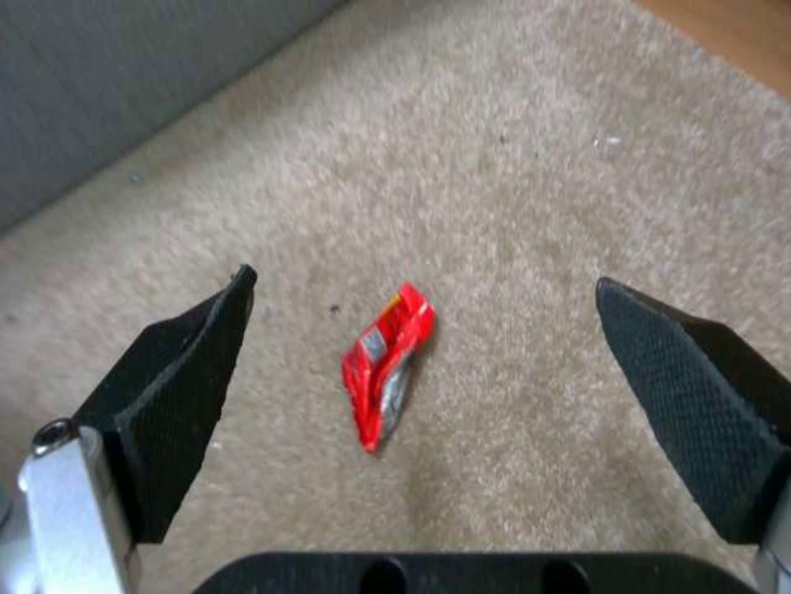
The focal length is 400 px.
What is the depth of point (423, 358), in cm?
24.2
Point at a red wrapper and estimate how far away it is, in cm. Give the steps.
Pixel: (386, 364)
Edge pixels: (347, 350), (409, 376)
Size in the image = √((409 − 347)² + (376 − 350)²) = 67 px
Physical size ≈ 3.9 cm
Depth = focal length × physical size / size in the image = 400 × 3.9 / 67 = 23.3 cm
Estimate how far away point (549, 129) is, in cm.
30.0
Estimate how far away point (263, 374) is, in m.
0.26
